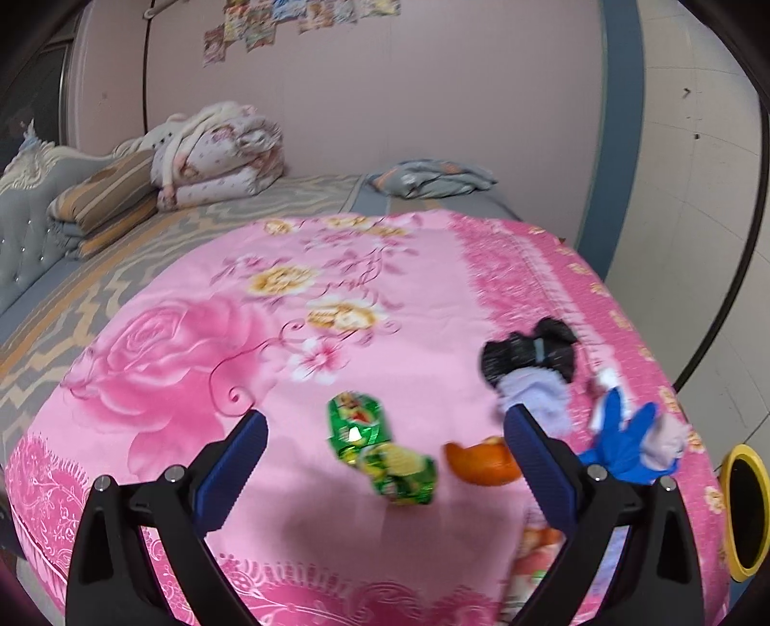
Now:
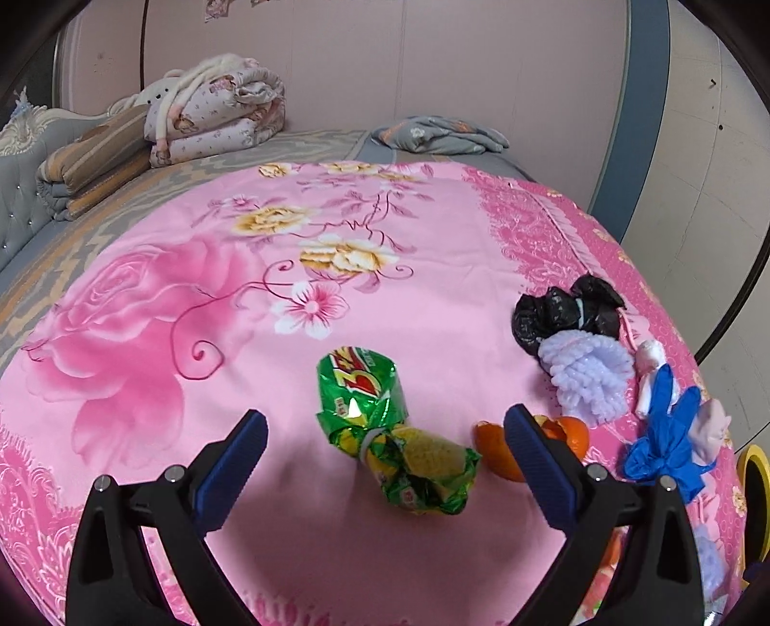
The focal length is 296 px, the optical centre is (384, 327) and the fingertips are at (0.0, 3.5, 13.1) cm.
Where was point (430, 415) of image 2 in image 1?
[411, 438]
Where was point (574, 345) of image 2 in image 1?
[520, 381]
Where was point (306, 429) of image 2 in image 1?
[320, 450]
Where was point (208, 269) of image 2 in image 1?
[232, 327]
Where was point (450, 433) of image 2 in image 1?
[425, 449]
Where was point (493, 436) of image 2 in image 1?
[458, 451]
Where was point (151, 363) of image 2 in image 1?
[192, 403]
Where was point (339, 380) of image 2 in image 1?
[343, 415]
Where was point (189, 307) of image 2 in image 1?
[222, 360]
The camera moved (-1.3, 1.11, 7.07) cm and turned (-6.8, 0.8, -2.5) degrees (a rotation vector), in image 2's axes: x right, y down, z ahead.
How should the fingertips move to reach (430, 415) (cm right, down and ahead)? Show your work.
In image 1: (411, 438)
Lens distortion: small
Corrected for the turn = (411, 438) rotated by (6.8, -0.8, 2.5) degrees = (402, 400)
Parallax in x = 402 − 430 = -28 px
Pixels from centre = 402 − 384 = 18 px
Depth = (focal length × move right − pixels from centre × move ahead) / parallax = (296 × (-1.3) − 18 × 7.07) / (-28) = (-384.8 − 127.26) / (-28) = -512.06 / (-28) = 18.3 cm
Right of the camera ≈ 2.9 cm
Down from the camera ≈ 5.6 cm
From the fingertips = (right, down, depth) − fingertips = (2.9, 5.6, 18.3) − (0.0, 3.5, 13.1) = (2.9, 2.1, 5.2) cm
Between the fingers? no
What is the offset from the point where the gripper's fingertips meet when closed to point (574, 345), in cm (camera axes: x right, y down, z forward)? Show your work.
In image 1: (520, 381)
Lens distortion: too large to triangulate
Depth by eye ≈ 15.7 cm
Right of the camera ≈ 11.9 cm
Down from the camera ≈ 1.1 cm
From the fingertips = (right, down, depth) − fingertips = (11.9, 1.1, 15.7) − (0.0, 3.5, 13.1) = (11.9, -2.4, 2.6) cm
Between the fingers? no
